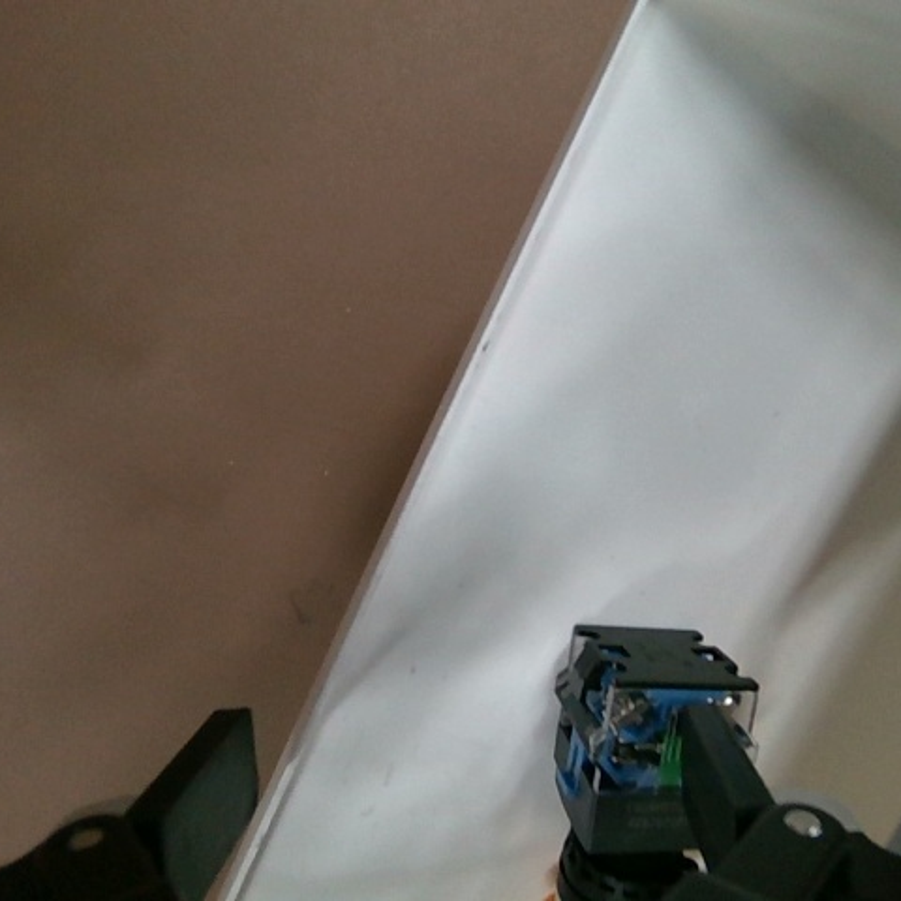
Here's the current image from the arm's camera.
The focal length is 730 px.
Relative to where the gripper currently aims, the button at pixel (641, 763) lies 36 millimetres to the right and 1 millimetre down.
